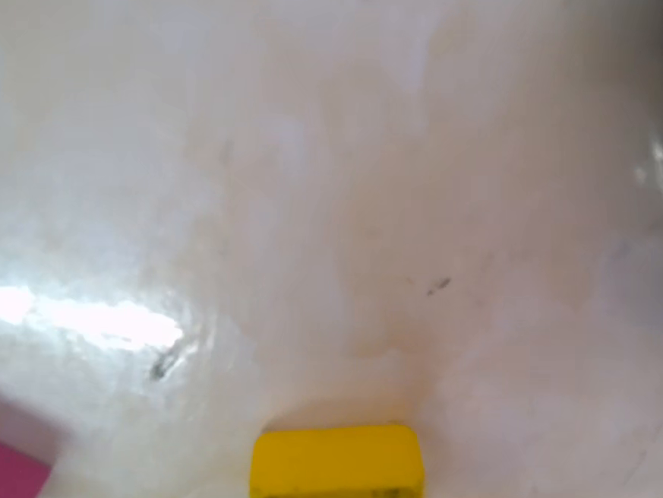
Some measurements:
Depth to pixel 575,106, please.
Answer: Around 0.075 m
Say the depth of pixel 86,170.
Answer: Around 0.075 m
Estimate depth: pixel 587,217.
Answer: Around 0.081 m
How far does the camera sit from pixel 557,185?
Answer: Around 0.079 m
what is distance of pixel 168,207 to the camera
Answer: Around 0.077 m
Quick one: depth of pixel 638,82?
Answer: Around 0.075 m
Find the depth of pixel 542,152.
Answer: Around 0.077 m
